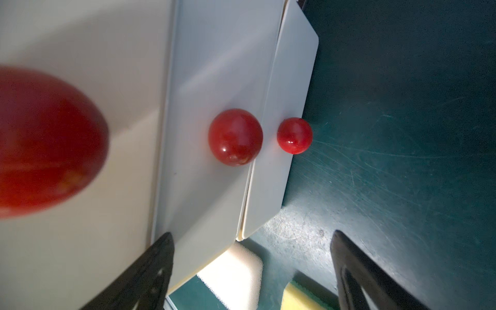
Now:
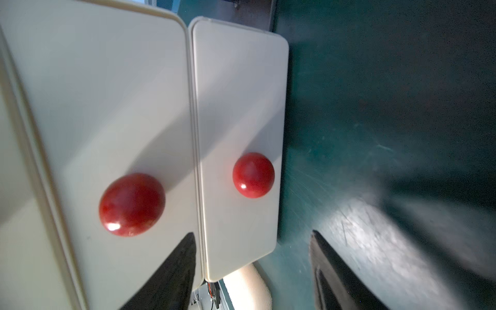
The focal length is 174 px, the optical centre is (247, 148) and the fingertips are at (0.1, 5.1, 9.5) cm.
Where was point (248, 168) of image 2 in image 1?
[295, 128]
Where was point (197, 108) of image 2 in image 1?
[272, 68]
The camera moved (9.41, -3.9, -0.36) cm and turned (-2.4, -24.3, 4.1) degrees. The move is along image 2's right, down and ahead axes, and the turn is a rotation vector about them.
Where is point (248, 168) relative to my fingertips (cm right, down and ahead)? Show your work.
Same point in image 1: (295, 128)
Lens distortion: small
With the camera's turn undone = (295, 128) rotated by (2.4, 24.3, -4.1) degrees = (390, 107)
Disparity in x = 390 - 248 = 142 px
Pixels from centre = 390 - 247 = 143 px
Depth = (focal length * move right - pixels from centre * move ahead) / disparity = (174 * 9.41 - 143 * (-0.36)) / 142 = (1637.34 - (-51.48)) / 142 = 1688.82 / 142 = 11.9 cm
Right of the camera = (x - centre x) * depth / focal length = (248 - 247) * 11.9 / 174 = 0.1 cm
Down from the camera = (y - centre y) * depth / focal length = (168 - 148) * 11.9 / 174 = 1.4 cm
Offset = (right, down, depth) - fingertips = (0.1, 1.4, 11.9) - (0.1, 5.1, 9.5) = (0.0, -3.7, 2.4) cm
Between the fingers? no
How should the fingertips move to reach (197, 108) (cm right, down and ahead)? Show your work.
Same point in image 1: (272, 68)
Lens distortion: small
With the camera's turn undone = (272, 68) rotated by (2.4, 24.3, -4.1) degrees = (352, 40)
Disparity in x = 352 - 197 = 155 px
Pixels from centre = 352 - 247 = 105 px
Depth = (focal length * move right - pixels from centre * move ahead) / disparity = (174 * 9.41 - 105 * (-0.36)) / 155 = (1637.34 - (-37.8)) / 155 = 1675.14 / 155 = 10.8 cm
Right of the camera: about -3.2 cm
Down from the camera: about -2.3 cm
Offset = (right, down, depth) - fingertips = (-3.2, -2.3, 10.8) - (0.1, 5.1, 9.5) = (-3.3, -7.4, 1.3) cm
Between the fingers? no
